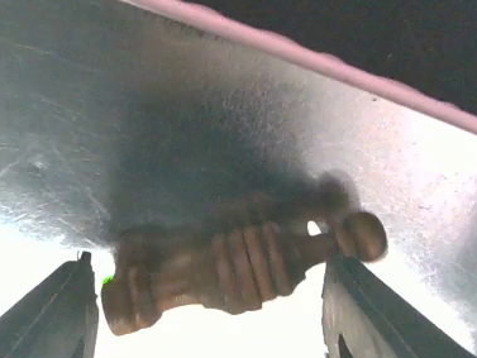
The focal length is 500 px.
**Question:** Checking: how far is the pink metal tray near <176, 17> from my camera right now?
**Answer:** Somewhere near 57 millimeters.

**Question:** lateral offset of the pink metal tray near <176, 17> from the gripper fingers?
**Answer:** Estimate: 5 millimeters left.

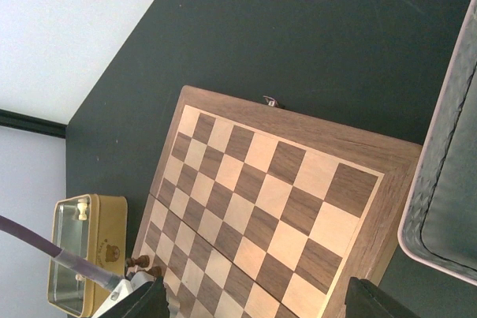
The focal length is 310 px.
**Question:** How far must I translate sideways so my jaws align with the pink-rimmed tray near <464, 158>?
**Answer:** 129 millimeters right to line up with the pink-rimmed tray near <464, 158>.

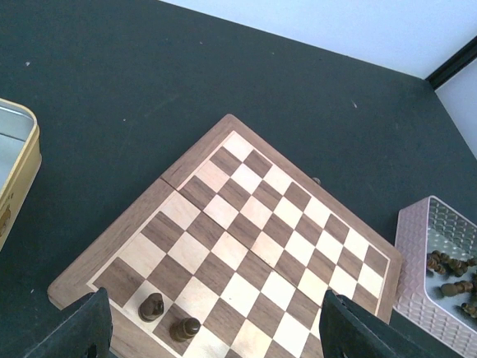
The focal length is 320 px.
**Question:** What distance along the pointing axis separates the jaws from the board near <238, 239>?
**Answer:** About 203 millimeters, forward only.

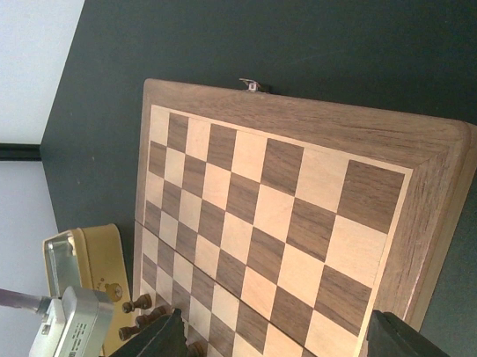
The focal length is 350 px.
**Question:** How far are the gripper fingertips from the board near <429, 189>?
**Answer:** The gap is 98 millimeters.

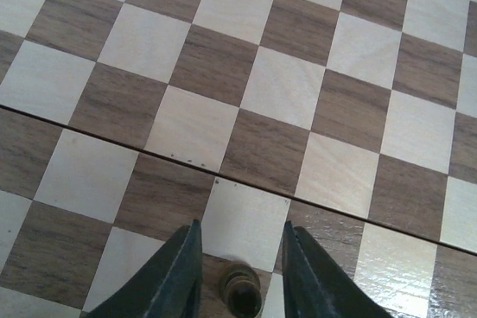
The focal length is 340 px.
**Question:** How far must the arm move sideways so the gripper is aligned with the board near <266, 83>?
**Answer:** Something like 9 millimeters right.

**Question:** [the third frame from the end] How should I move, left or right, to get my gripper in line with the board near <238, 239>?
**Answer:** Right, that's it.

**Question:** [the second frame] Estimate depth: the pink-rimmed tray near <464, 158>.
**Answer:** Close to 188 millimeters.

